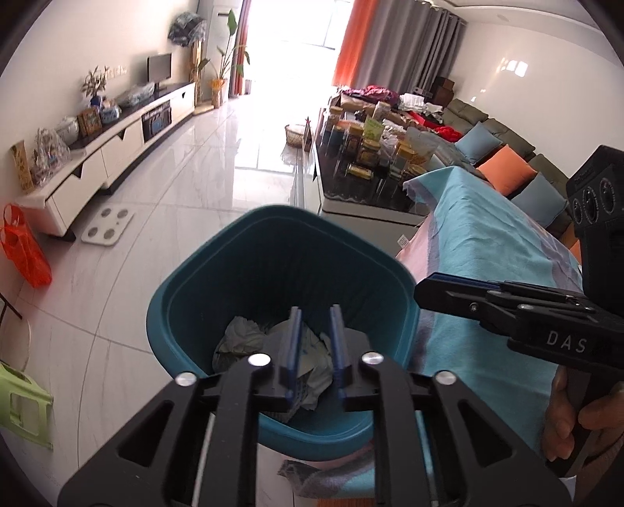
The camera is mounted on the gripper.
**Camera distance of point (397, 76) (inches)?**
~104.5 inches

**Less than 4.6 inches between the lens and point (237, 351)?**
No

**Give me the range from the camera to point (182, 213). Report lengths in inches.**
~44.3 inches

